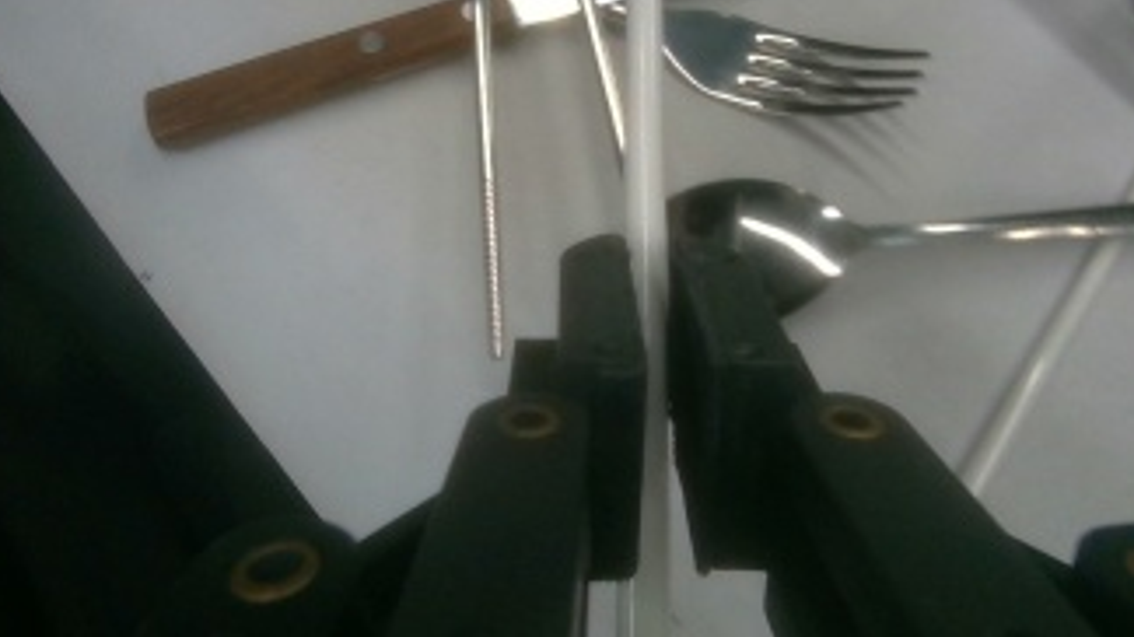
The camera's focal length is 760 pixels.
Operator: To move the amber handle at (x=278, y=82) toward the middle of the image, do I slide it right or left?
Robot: right
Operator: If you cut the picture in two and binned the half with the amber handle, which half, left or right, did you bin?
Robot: left
